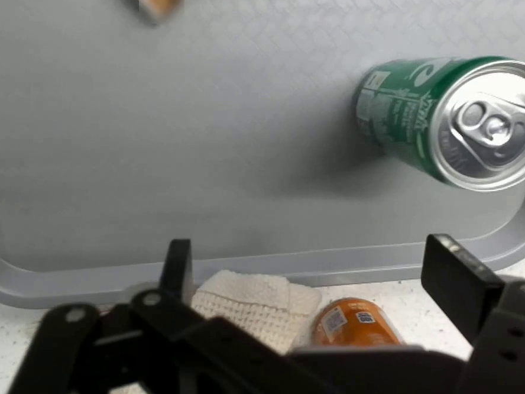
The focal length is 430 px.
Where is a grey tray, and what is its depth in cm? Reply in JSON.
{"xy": [113, 135], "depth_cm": 27.4}
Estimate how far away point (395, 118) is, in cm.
20.9
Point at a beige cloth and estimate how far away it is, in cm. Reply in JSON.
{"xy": [268, 305], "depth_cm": 25.7}
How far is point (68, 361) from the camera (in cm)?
8.9
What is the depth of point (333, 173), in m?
0.29
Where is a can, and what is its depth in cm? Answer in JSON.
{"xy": [460, 114], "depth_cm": 17.6}
